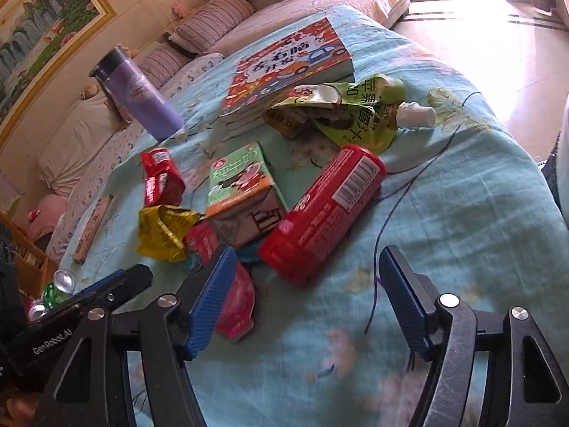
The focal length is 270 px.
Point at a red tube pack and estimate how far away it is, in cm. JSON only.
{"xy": [317, 222], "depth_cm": 14.3}
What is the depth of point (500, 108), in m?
0.734
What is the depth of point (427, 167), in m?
0.152
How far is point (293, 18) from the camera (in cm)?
113.0
